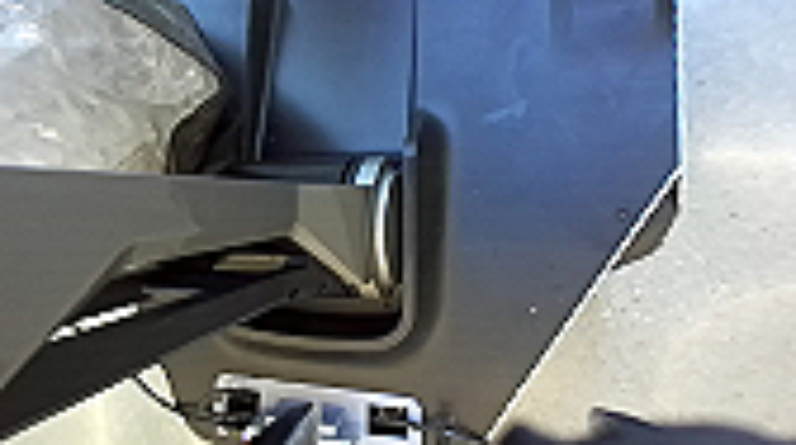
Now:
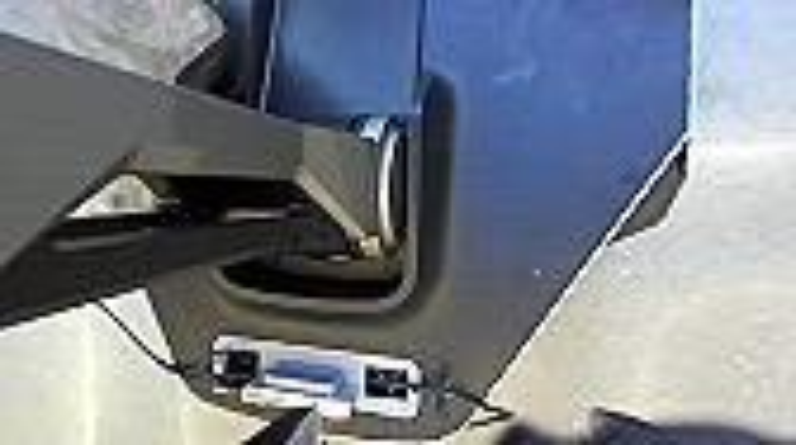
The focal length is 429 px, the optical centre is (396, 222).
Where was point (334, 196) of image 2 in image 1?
[329, 247]
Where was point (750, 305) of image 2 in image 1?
[752, 326]
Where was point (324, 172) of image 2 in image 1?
[319, 226]
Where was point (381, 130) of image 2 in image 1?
[376, 172]
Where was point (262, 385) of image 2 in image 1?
[263, 425]
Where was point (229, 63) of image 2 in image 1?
[225, 103]
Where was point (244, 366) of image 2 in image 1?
[244, 405]
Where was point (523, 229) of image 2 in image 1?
[520, 265]
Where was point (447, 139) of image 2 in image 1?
[442, 176]
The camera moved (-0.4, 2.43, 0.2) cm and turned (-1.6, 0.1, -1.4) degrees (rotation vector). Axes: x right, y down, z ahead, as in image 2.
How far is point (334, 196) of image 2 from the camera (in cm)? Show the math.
Match in image 1: (329, 247)
Lens distortion: small
Without the rotation = (329, 247) rotated by (1.6, -0.1, 1.4) degrees = (328, 233)
Shift in y = 233 - 196 = 37 px
Pixels from centre = 233 - 222 = 11 px
Depth = (focal length * move down - pixels from centre * move ahead) / shift = (429 * 2.43 - 11 * 0.2) / 37 = (1042.47 - 2.2) / 37 = 1040.27 / 37 = 28.1 cm
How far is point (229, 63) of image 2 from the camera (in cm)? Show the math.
Match in image 1: (225, 103)
Lens distortion: small
Without the rotation = (225, 103) rotated by (1.6, -0.1, 1.4) degrees = (226, 86)
Shift in y = 86 - 63 = 23 px
Pixels from centre = 86 - 222 = -136 px
Depth = (focal length * move down - pixels from centre * move ahead) / shift = (429 * 2.43 - (-136) * 0.2) / 23 = (1042.47 - (-27.2)) / 23 = 1069.67 / 23 = 46.5 cm
